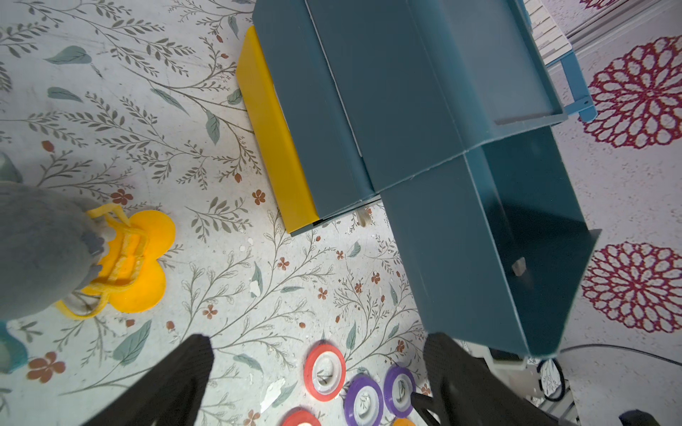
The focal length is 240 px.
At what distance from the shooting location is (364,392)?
29.2 cm

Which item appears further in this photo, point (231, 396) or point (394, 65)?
point (231, 396)

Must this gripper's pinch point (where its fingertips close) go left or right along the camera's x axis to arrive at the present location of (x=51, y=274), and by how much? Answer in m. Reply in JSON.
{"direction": "left", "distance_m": 0.162}

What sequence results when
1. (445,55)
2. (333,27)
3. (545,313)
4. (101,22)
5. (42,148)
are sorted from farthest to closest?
(101,22) > (42,148) > (333,27) > (545,313) > (445,55)

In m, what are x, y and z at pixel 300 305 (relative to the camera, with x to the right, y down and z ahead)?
(-0.028, 0.102, 0.274)

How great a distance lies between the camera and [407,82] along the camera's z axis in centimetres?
12.6

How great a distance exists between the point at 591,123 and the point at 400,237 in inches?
30.14

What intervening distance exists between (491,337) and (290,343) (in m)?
0.198

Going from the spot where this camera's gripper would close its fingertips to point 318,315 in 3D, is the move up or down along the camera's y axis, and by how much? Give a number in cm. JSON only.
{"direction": "down", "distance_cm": 6.5}

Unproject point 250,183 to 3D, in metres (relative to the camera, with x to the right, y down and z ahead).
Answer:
(-0.087, -0.030, 0.283)

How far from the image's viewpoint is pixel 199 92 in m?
0.277

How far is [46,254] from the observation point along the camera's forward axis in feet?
0.445

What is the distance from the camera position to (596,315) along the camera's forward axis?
0.558 meters

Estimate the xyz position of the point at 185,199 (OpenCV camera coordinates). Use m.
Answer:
(-0.140, -0.011, 0.242)

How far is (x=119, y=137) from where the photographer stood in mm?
224

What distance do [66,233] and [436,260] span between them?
0.220 meters

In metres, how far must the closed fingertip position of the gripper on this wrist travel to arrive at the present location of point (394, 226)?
0.090

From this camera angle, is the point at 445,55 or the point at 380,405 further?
the point at 380,405

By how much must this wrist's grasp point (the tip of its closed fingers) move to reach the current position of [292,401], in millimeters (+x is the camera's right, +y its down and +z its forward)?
(-33, 135, 152)

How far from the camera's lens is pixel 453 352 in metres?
0.083

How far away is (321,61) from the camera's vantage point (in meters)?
0.174

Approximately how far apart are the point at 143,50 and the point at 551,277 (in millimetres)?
416

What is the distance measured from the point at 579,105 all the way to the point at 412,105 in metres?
0.592

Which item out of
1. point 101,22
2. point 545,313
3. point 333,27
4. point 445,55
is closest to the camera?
point 445,55

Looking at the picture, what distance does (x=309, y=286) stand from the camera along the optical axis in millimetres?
286

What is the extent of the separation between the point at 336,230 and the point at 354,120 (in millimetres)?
184
